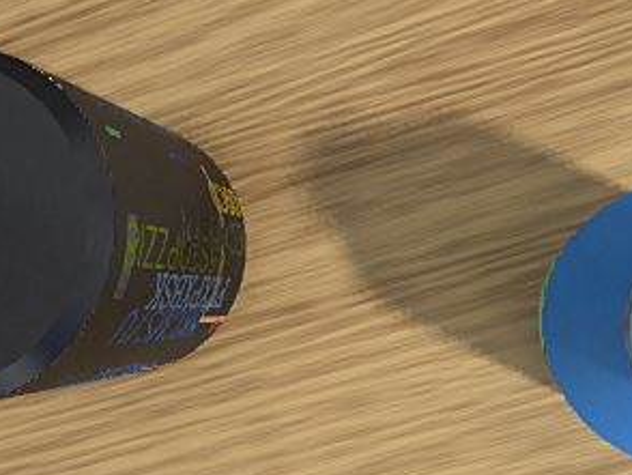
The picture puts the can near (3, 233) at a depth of 20.9 centimeters.
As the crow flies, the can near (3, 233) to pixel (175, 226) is 4.7 centimeters.
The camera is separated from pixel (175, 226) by 24.5 centimeters.
